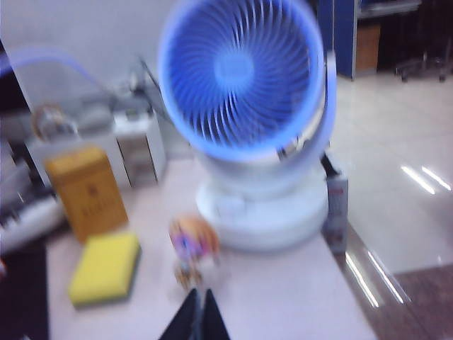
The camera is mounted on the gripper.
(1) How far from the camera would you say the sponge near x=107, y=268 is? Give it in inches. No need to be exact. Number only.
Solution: 16
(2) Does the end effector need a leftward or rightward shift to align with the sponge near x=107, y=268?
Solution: left
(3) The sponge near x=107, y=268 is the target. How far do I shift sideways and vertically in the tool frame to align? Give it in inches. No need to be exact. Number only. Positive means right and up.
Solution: [-6, -10]
